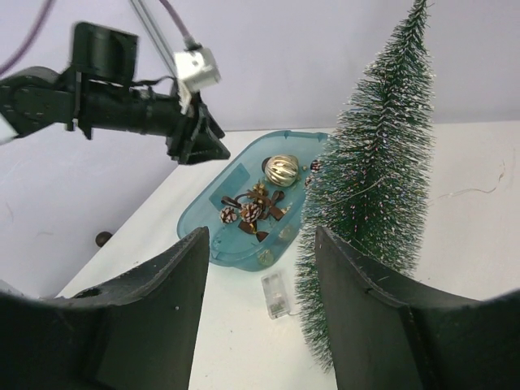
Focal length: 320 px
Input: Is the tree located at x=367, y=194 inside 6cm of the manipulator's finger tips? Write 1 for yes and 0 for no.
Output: 0
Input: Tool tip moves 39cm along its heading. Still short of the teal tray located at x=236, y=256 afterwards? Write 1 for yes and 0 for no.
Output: 0
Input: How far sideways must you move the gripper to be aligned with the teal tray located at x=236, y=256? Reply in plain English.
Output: Seen from the wrist camera, the teal tray located at x=236, y=256 is offset from the fingertips by 1.9in to the left.
